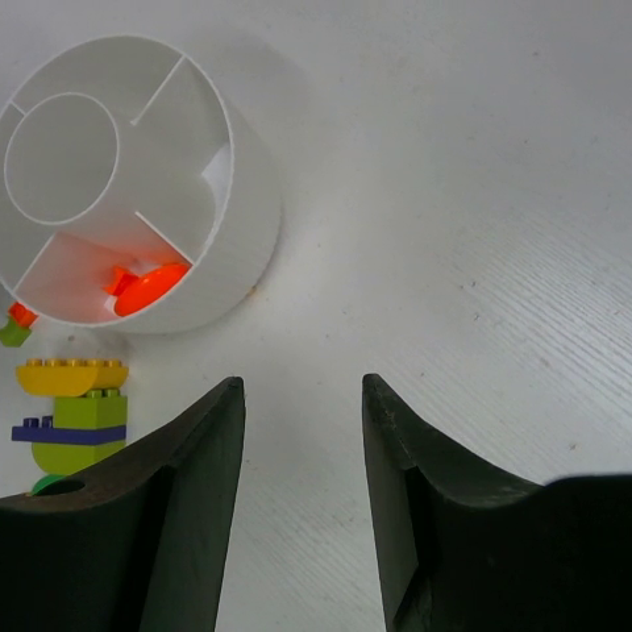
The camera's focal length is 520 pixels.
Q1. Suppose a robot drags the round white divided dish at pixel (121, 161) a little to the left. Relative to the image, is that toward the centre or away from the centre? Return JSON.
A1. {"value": "away from the centre"}

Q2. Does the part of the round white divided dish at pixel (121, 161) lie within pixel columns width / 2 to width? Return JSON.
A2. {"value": "no"}

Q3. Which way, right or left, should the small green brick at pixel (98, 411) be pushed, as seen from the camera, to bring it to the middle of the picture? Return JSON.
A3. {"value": "right"}

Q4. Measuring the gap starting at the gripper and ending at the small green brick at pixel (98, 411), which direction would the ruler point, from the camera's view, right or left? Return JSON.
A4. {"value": "left"}

